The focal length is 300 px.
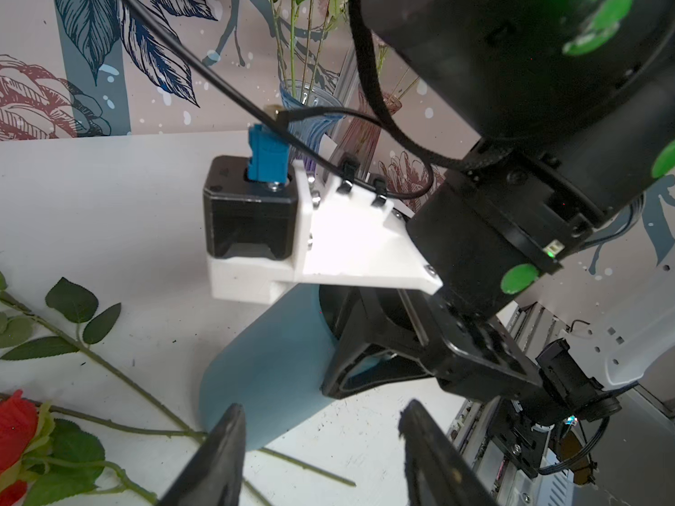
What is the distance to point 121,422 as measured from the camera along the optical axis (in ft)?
0.947

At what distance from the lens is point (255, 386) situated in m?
0.229

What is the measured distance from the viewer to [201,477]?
0.215 ft

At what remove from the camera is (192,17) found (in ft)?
1.760

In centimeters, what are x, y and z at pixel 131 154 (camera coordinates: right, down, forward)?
(-37.6, -16.8, 53.3)

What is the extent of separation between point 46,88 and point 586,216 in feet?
2.255

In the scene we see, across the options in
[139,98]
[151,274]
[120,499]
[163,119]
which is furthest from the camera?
[163,119]

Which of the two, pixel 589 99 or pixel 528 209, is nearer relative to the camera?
pixel 589 99

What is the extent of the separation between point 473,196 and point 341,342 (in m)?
0.093

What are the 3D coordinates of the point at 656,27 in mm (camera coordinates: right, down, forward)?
(73, -48, 71)

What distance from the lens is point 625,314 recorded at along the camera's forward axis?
0.349 metres

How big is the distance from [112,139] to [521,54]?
673 millimetres

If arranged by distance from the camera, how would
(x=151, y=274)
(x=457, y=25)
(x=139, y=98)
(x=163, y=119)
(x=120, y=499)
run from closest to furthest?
(x=457, y=25) → (x=120, y=499) → (x=151, y=274) → (x=139, y=98) → (x=163, y=119)

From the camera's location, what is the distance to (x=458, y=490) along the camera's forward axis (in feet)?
0.211

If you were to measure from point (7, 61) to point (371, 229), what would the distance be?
0.616m

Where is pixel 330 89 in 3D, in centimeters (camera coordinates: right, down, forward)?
(-2.1, -45.4, 88.6)

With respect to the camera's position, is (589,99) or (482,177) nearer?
(589,99)

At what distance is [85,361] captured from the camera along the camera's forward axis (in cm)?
30.7

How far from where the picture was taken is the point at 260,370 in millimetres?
223

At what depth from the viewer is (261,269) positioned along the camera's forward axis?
111 mm

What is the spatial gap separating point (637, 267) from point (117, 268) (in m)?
0.879

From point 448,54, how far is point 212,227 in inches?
3.23

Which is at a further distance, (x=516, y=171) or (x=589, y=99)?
(x=516, y=171)
